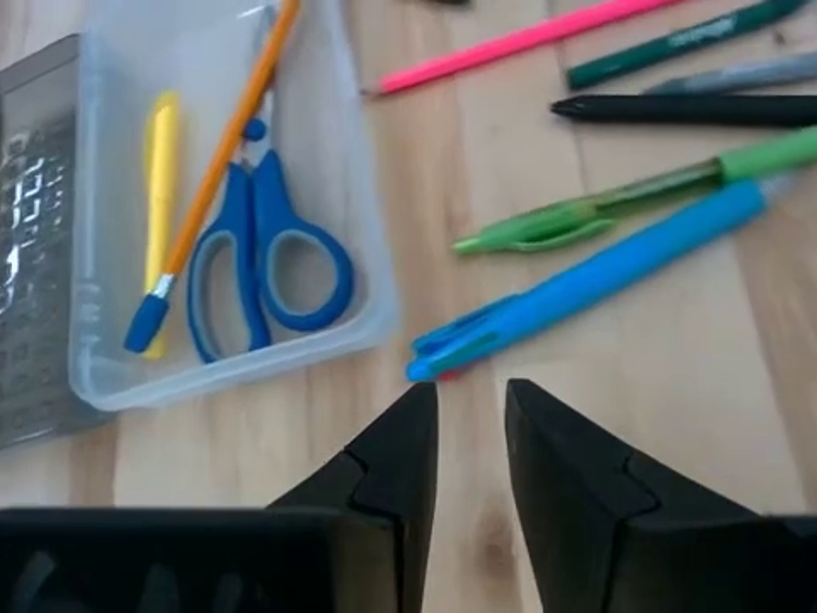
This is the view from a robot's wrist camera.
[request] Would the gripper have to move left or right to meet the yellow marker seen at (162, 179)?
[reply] left
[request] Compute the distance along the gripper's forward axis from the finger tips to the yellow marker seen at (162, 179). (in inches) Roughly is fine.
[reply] 7 in
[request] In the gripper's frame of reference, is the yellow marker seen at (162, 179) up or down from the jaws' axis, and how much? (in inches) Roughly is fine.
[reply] up by 1 in
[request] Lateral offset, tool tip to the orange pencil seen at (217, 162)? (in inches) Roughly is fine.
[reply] left by 4 in
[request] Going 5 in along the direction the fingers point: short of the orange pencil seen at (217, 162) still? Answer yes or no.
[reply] yes
